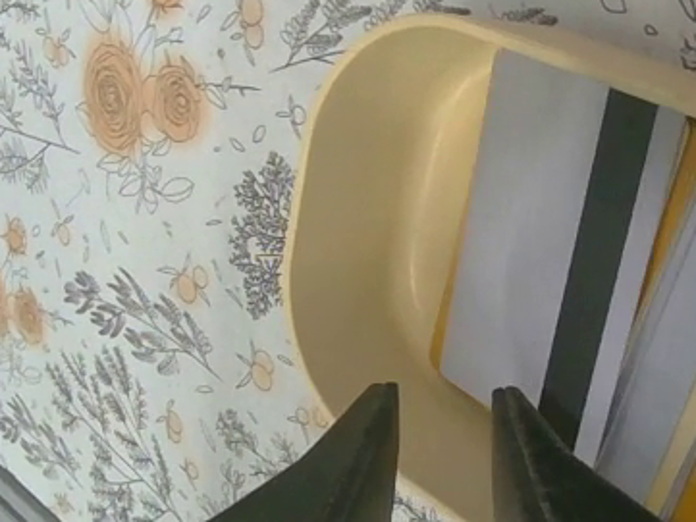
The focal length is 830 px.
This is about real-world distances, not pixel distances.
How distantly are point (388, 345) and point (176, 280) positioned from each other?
12.8 centimetres

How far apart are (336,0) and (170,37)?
0.082m

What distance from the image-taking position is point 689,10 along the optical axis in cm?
16.5

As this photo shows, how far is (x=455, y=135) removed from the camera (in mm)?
202

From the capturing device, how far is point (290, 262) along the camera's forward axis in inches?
7.77

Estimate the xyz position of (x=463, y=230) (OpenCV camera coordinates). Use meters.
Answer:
(0.029, -0.007, 0.204)

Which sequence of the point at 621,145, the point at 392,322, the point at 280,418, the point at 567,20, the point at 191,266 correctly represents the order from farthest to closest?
the point at 191,266
the point at 280,418
the point at 392,322
the point at 567,20
the point at 621,145

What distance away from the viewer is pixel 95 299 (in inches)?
14.48

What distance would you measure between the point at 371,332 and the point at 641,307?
0.240ft

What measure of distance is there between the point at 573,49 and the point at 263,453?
19.8 centimetres

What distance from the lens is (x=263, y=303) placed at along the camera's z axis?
285 millimetres

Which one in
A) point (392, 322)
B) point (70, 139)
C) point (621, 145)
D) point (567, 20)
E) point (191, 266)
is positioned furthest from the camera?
point (70, 139)

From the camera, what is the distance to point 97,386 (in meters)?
0.381

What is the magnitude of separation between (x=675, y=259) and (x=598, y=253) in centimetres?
1.8

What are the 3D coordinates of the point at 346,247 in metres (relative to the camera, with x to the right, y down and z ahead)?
(0.000, -0.003, 0.207)

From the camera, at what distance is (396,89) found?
0.628 ft

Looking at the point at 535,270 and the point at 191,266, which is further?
the point at 191,266

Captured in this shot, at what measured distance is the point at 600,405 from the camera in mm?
177

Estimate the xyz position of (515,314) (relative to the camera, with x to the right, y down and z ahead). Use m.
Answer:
(0.040, 0.013, 0.193)

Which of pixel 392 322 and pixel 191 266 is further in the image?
pixel 191 266

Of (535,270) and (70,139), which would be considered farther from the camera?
(70,139)

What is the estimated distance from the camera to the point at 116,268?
35.0 cm

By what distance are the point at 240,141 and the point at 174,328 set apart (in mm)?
87
